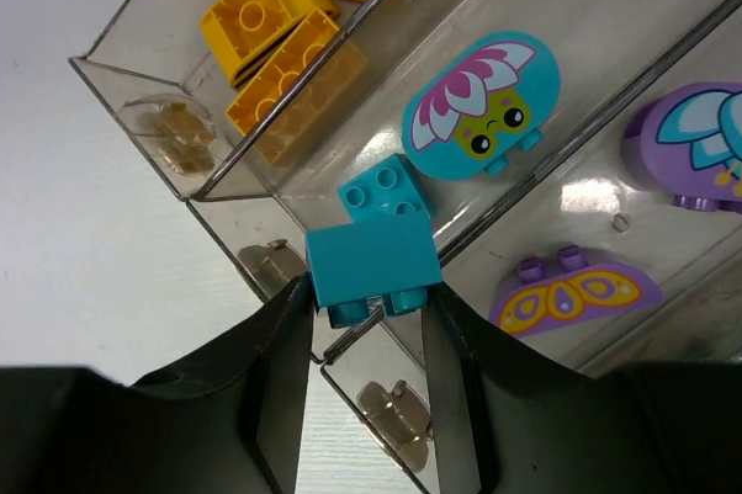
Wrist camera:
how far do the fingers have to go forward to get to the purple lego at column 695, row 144 Around 4.3 centimetres forward.
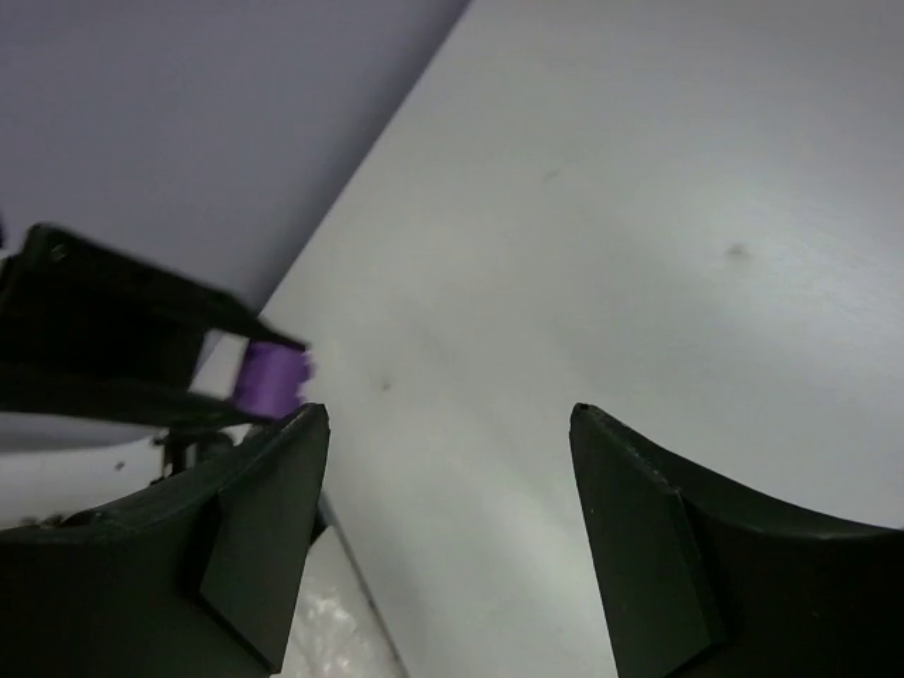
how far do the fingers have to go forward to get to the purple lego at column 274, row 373 Around 6.9 centimetres forward.
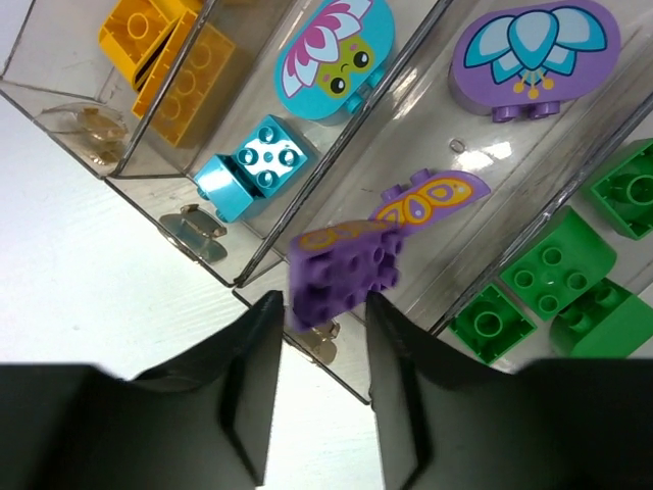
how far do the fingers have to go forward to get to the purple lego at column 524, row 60 Around 8.3 centimetres forward.
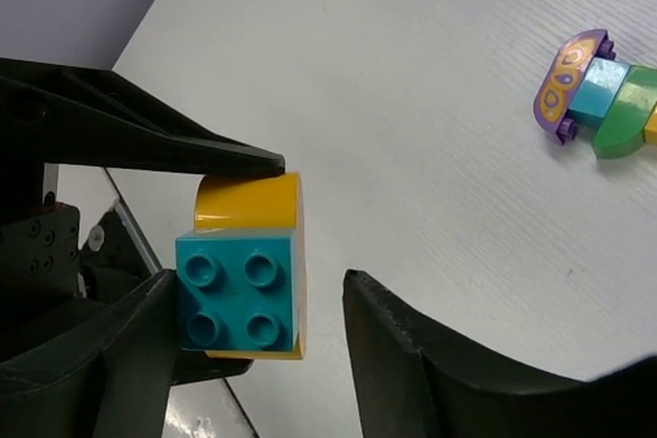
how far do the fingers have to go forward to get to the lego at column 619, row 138 Around 12.6 centimetres forward.
